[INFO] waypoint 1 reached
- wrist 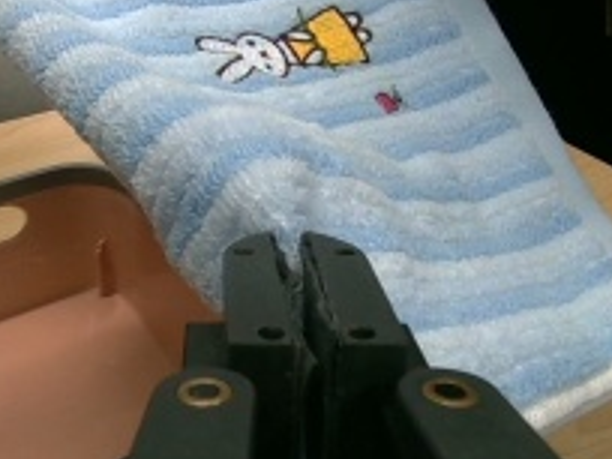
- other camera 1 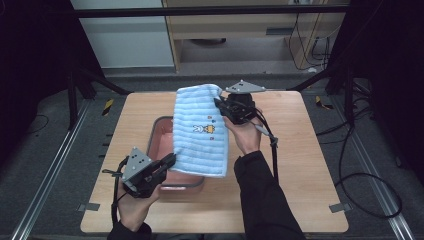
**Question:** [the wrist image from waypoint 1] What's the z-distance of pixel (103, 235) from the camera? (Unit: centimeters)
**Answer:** 36

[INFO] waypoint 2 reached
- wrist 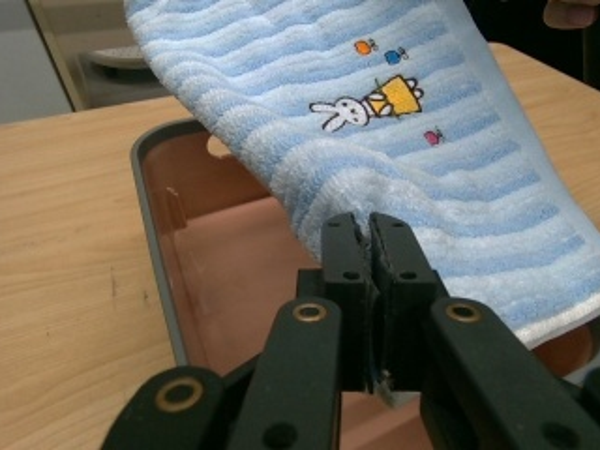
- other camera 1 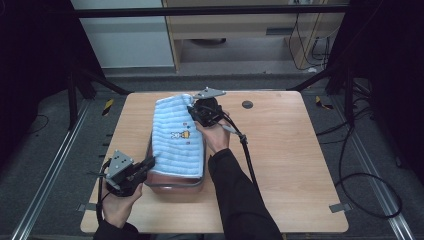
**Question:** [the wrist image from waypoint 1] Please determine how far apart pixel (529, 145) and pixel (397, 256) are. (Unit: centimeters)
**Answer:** 6

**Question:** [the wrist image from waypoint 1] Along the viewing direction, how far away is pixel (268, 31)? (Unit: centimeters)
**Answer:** 19

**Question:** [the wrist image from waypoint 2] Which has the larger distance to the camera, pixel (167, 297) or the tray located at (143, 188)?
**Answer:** tray located at (143, 188)

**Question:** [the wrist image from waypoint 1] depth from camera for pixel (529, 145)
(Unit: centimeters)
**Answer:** 19

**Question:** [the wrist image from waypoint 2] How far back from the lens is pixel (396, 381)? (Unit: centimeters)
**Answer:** 8

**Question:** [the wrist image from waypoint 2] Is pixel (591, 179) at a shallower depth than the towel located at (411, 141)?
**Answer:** No.

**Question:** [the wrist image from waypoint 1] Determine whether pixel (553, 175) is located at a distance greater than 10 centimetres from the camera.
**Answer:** Yes.

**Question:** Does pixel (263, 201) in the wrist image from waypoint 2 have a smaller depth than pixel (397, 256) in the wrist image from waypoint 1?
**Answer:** No.

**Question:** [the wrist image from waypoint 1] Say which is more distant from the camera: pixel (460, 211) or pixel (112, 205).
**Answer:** pixel (112, 205)

